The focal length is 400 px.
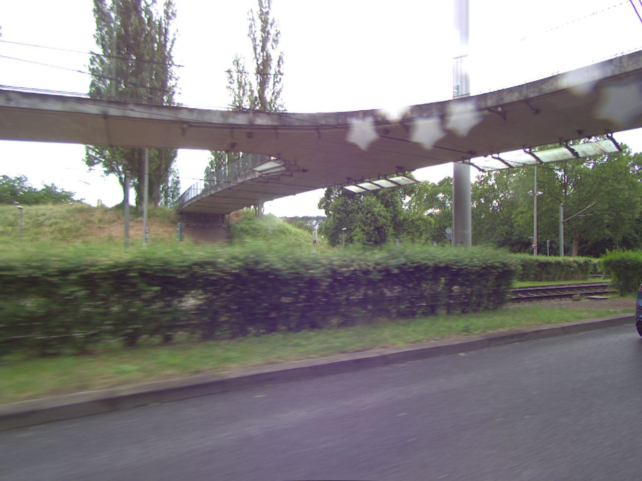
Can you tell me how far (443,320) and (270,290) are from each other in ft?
10.4

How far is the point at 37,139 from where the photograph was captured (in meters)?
12.6

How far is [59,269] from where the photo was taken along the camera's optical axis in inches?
205

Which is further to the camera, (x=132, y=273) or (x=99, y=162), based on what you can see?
(x=99, y=162)

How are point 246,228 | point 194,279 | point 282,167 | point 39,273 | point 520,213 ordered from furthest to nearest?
point 520,213, point 246,228, point 282,167, point 194,279, point 39,273

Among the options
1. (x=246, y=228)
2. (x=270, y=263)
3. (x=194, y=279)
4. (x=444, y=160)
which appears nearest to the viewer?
(x=194, y=279)

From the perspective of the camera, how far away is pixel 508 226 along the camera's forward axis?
6115 cm

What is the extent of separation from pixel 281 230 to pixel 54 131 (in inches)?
1285

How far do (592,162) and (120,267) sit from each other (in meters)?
50.2

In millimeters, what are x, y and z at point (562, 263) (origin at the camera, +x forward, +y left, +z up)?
(20140, -12574, -1155)

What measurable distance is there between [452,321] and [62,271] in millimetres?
5975

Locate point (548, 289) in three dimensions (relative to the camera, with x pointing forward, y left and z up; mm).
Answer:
(16559, -9719, -2015)

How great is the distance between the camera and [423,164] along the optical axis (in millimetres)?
18114

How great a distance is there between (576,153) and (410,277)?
403 inches

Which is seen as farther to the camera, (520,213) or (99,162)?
(520,213)

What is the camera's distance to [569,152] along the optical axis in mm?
14128

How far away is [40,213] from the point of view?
37.1 meters

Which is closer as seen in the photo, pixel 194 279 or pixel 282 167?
pixel 194 279

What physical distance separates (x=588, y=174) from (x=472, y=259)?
43103mm

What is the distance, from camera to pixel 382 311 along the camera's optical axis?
25.7 feet

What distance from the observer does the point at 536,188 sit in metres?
46.5

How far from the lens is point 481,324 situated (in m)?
6.66

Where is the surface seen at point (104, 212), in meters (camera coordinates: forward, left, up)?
(39.75, 21.37, 2.63)
